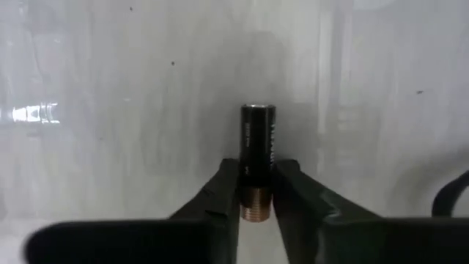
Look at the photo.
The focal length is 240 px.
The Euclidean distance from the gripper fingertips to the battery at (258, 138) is 0.02 metres.
